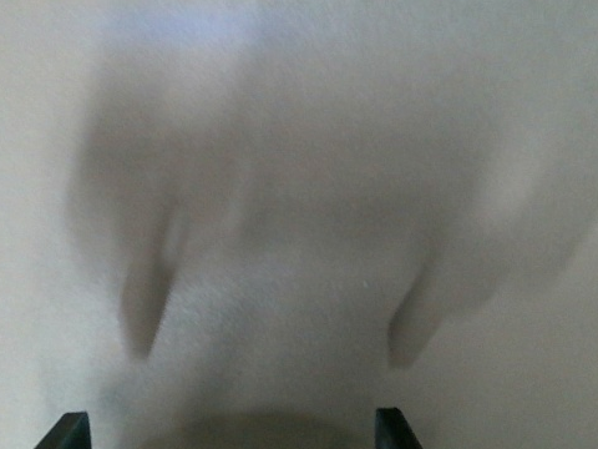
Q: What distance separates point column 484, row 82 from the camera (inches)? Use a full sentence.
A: Along the camera's viewing axis, point column 484, row 82 is 5.3 inches out.
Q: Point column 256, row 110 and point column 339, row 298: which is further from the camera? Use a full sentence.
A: Ranking point column 256, row 110 and point column 339, row 298 by depth, the farther comes out as point column 339, row 298.
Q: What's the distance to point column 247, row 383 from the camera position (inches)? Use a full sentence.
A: From the viewpoint of this photo, point column 247, row 383 is 6.6 inches away.
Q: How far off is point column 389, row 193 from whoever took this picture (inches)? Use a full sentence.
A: From the look of it, point column 389, row 193 is 5.7 inches from the camera.
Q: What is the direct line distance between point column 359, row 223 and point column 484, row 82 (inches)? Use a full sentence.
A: From point column 359, row 223 to point column 484, row 82 it is 2.0 inches.
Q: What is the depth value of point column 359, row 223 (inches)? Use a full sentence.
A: Seen from the camera, point column 359, row 223 lies at a depth of 5.8 inches.
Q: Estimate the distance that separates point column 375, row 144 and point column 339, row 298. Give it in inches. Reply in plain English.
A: Straight-line distance, point column 375, row 144 to point column 339, row 298: 2.0 inches.
